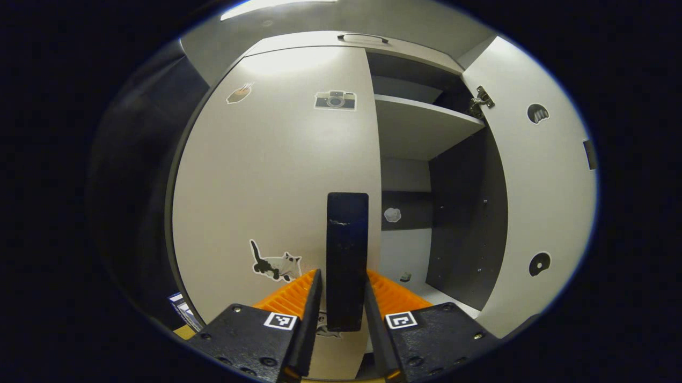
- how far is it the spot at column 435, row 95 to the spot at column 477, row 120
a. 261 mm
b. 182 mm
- b
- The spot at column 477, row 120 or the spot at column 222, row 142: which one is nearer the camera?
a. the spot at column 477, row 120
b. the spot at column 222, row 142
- b
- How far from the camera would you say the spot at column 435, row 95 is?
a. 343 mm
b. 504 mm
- a
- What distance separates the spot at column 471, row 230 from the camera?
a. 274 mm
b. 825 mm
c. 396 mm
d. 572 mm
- a
